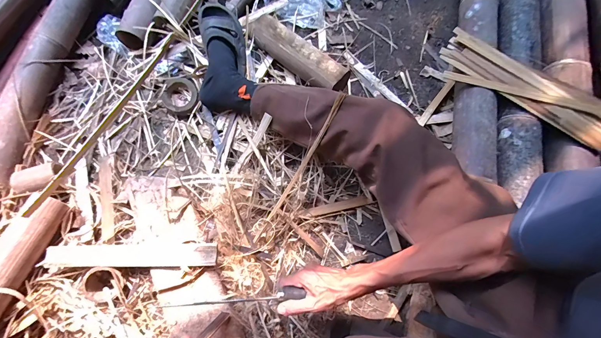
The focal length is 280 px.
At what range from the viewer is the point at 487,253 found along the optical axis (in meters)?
0.370

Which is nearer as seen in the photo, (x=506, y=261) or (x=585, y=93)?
(x=506, y=261)

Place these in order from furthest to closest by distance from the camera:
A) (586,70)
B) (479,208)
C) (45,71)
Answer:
(45,71) → (586,70) → (479,208)

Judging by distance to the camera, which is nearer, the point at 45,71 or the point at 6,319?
the point at 6,319

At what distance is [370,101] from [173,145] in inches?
19.17

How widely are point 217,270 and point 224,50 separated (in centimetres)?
51.1

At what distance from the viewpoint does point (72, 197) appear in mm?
653

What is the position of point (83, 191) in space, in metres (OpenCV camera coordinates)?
(-0.502, 0.053, 0.654)

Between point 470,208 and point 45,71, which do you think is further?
point 45,71

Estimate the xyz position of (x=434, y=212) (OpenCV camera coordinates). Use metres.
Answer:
(0.212, 0.069, 0.448)

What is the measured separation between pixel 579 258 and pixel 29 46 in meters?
1.065

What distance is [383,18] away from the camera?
0.863 meters

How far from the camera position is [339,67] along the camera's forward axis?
0.693 m

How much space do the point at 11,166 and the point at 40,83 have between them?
0.209 metres

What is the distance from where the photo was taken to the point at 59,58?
71.9cm

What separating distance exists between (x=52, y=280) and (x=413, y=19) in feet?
3.688

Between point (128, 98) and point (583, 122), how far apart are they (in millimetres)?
1026

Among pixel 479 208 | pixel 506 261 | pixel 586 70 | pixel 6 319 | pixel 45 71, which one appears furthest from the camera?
pixel 45 71

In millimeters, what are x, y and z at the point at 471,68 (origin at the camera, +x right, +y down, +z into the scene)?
(385, -226, 640)

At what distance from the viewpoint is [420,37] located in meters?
0.855

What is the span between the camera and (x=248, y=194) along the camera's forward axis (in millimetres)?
620

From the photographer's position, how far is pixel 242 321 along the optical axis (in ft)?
1.865

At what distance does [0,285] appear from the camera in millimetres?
515
